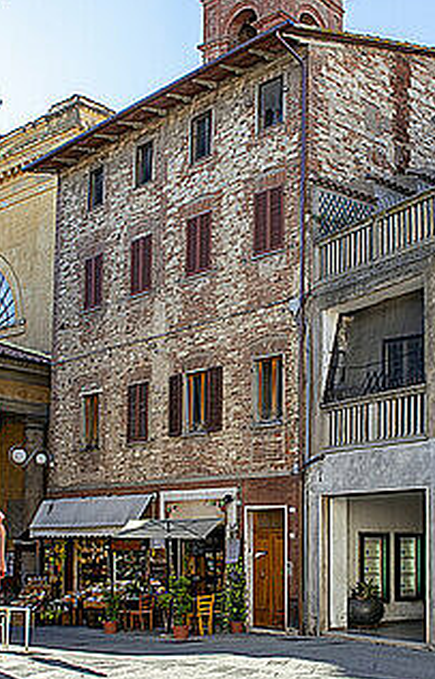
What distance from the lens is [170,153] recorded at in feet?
80.1

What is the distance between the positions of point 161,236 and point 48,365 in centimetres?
521

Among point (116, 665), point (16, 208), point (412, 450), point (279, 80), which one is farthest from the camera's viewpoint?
point (16, 208)

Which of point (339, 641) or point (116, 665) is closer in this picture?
point (116, 665)

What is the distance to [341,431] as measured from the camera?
19.1 meters

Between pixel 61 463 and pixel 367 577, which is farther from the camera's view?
pixel 61 463

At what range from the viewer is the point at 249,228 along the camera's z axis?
21801 mm

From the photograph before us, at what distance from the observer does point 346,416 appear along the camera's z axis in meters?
19.1

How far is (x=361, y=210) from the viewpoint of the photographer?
21226 millimetres

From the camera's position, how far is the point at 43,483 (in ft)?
90.0

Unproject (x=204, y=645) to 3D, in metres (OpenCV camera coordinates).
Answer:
(-0.21, 4.99, 17.65)

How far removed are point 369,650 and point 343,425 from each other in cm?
410

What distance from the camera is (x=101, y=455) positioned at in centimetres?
2514

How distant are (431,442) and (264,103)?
842 centimetres

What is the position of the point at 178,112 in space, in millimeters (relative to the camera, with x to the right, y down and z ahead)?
(-841, -4999, 24298)

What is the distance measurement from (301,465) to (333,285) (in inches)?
130

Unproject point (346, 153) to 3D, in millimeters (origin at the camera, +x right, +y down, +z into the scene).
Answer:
(2517, -3641, 21373)

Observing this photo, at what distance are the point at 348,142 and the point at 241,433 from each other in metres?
6.08

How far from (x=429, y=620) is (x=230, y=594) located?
4.99 meters

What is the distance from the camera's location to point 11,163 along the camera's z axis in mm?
32668

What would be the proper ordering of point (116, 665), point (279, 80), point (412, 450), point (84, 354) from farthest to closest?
point (84, 354)
point (279, 80)
point (412, 450)
point (116, 665)

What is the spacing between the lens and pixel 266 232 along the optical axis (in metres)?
21.3

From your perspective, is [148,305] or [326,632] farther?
[148,305]
